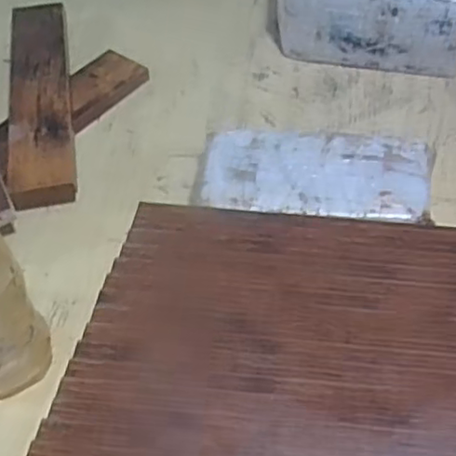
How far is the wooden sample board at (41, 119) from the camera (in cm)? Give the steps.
Edges: (40, 5), (40, 207)
Real span ≈ 21.7 cm
Span in the image = 207 − 5 = 202 px
Focal length ≈ 640 px
Distance from the camera = focal length × real span ÷ span in the image = 640 × 21.7 ÷ 202 = 68.8 cm
